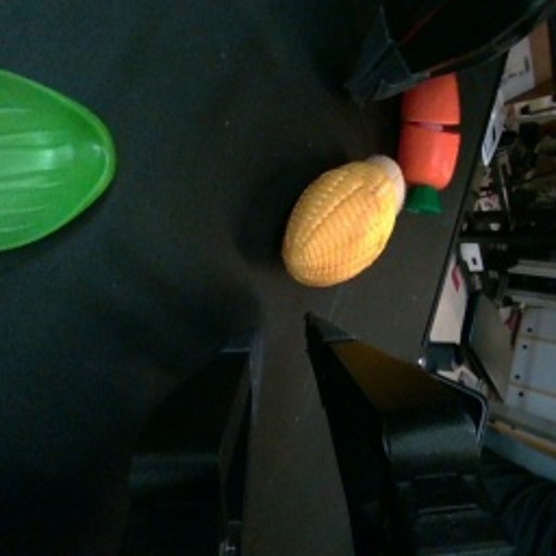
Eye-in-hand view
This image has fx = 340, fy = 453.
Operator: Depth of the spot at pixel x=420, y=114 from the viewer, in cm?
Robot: 20.4 cm
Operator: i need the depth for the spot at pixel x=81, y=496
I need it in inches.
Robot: 4.7 in
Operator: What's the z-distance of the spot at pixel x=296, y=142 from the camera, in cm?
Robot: 16.9 cm
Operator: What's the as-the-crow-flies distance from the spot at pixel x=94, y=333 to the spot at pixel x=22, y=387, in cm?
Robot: 2.3 cm
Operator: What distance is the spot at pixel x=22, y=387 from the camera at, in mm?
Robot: 105 mm
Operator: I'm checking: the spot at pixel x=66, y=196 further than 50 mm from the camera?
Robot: yes
